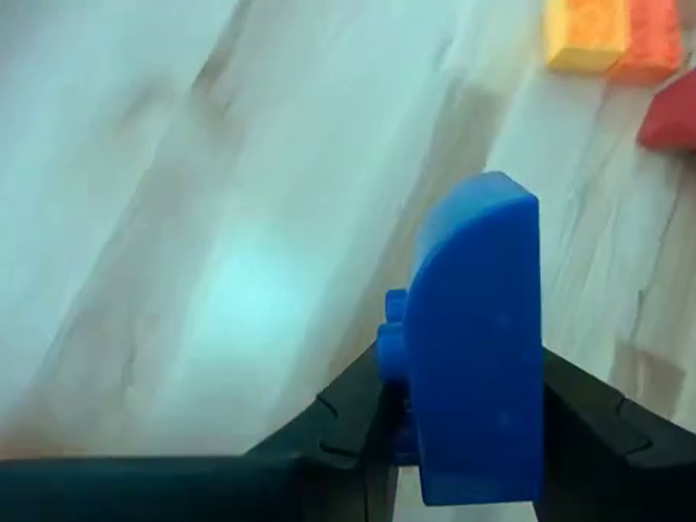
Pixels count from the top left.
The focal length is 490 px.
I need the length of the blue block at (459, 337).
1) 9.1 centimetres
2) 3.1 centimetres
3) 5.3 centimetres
3)
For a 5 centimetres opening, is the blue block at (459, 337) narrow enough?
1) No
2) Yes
2)
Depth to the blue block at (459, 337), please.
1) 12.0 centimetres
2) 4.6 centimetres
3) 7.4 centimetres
3)
